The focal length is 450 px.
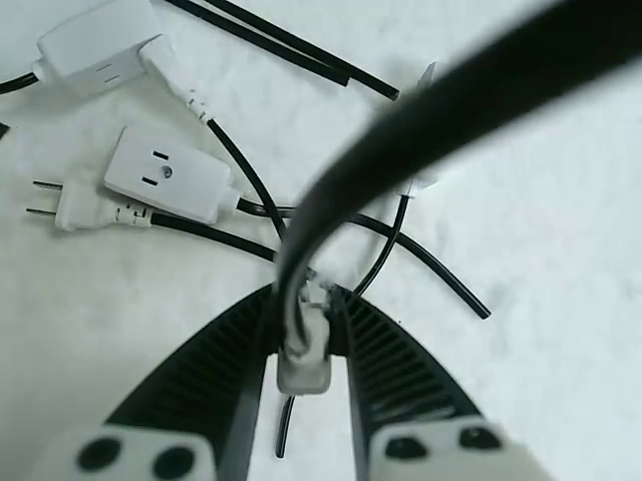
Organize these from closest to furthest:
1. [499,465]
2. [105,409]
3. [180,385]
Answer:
[499,465] → [180,385] → [105,409]

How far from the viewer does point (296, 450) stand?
204 mm

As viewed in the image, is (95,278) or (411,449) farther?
(95,278)

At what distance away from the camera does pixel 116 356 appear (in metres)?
0.204

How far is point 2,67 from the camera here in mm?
213

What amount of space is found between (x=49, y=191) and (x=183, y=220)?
0.064 meters

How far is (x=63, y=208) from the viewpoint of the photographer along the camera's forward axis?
19.5 centimetres

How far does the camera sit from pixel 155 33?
18.9 cm

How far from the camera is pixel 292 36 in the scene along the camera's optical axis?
0.217 meters

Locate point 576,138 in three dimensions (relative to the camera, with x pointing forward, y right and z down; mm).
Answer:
(222, 120, -50)

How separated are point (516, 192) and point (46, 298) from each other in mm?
223

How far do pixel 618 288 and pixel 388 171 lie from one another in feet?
0.673

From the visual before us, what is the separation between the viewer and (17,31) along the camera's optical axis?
214 mm

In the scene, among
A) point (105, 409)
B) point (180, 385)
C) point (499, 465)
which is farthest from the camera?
point (105, 409)

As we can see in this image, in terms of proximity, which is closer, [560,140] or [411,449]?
[411,449]

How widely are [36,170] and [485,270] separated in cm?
21.4

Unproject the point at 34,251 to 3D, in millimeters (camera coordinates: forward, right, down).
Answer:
(206, -134, 5)

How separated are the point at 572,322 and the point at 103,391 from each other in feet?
0.712

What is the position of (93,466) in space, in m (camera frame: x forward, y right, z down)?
(0.070, -0.036, 0.035)

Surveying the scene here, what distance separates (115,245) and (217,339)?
0.124 metres

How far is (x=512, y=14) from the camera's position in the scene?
22.6 centimetres

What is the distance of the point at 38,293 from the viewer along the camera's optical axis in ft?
0.672
